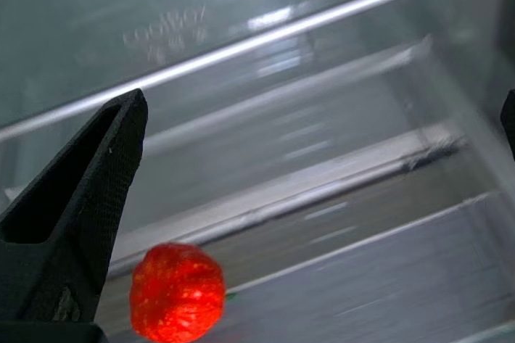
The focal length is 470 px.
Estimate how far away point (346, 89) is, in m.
0.523
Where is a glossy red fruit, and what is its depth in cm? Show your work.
Pixel: (178, 283)
Edges: (130, 289), (224, 299)
Size in pixels = √((224 − 130)² + (299 − 289)²) = 95 px
Actual size ≈ 7.9 cm
Depth = focal length × actual size ÷ size in pixels = 470 × 7.9 ÷ 95 = 39.1 cm
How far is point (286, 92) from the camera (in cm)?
51.6
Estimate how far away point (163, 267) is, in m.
0.394
